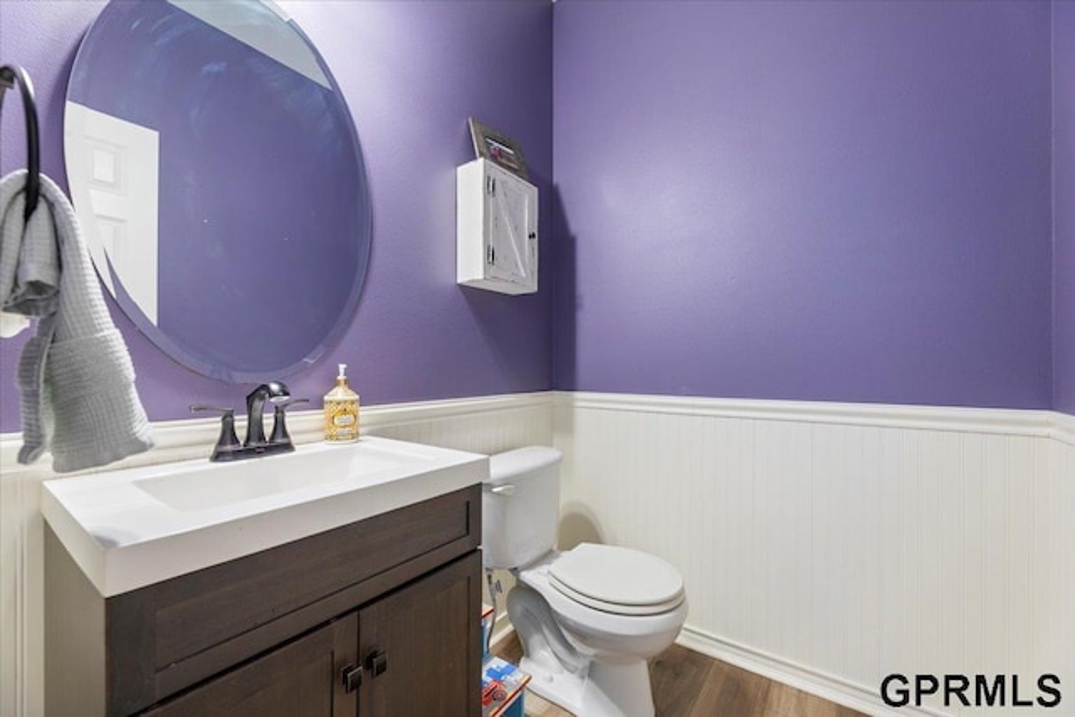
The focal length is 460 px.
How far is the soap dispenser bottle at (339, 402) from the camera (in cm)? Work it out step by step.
Endpoints: (341, 363), (341, 442)
True span ≈ 20.2 cm
Apparent span = 442 - 363 = 79 px
Distance = focal length × true span / apparent span = 460 × 20.2 / 79 = 117.6 cm
